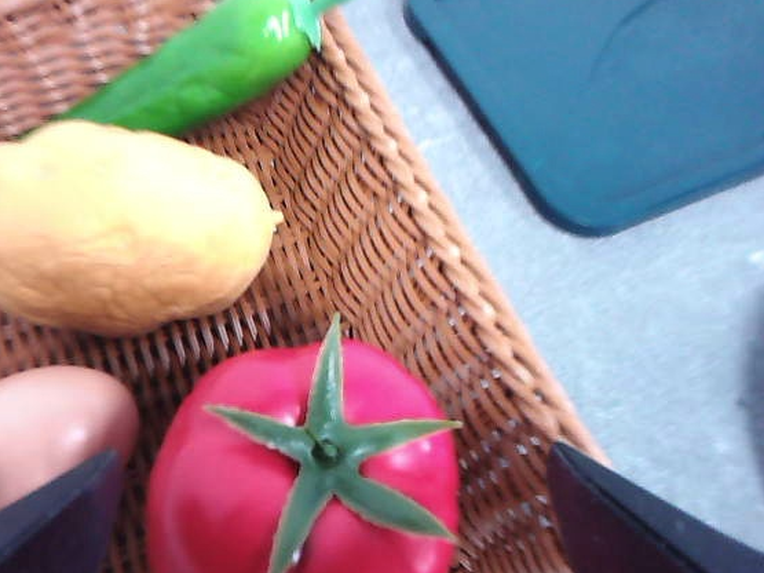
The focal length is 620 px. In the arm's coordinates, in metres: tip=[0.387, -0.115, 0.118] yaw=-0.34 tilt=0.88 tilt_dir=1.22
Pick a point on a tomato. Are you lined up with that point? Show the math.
Tomato: at (306, 493)
Spot straight below the gripper: (341, 483)
Error right in the image ≈ -0.008 m
Error up in the image ≈ -0.003 m
Image right, in the arm's axes = (cos(yaw), sin(yaw)) = (cos(-0.34), sin(-0.34)) = (0.943, -0.333)
Image up, in the arm's axes = (-sin(yaw), cos(yaw)) = (0.333, 0.943)
Move = error right * image right + error up * image up = -0.008 * (0.943, -0.333) + (-0.003) * (0.333, 0.943) = (-0.009, 0.000) m
Target = tip + move = (0.387, -0.115) + (-0.009, 0.000) = (0.378, -0.115) m
Length of the move = sqrt((-0.009)^2 + 0.000^2) = 0.009 m
Lined up (within 0.02 m)? 0.009 < 0.02, so yes
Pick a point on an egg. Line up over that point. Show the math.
Egg: at (17, 437)
Spot straight below the gripper: (341, 483)
Error right in the image ≈ -0.085 m
Error up in the image ≈ 0.020 m
Image right, in the arm's axes = (cos(yaw), sin(yaw)) = (cos(-0.34), sin(-0.34)) = (0.943, -0.333)
Image up, in the arm's axes = (-sin(yaw), cos(yaw)) = (0.333, 0.943)
Move = error right * image right + error up * image up = -0.085 * (0.943, -0.333) + 0.020 * (0.333, 0.943) = (-0.073, 0.047) m
Target = tip + move = (0.387, -0.115) + (-0.073, 0.047) = (0.314, -0.068) m
Length of the move = sqrt((-0.073)^2 + 0.047^2) = 0.087 m
Already lined up (within 0.02 m)? 0.087 >= 0.02, so no
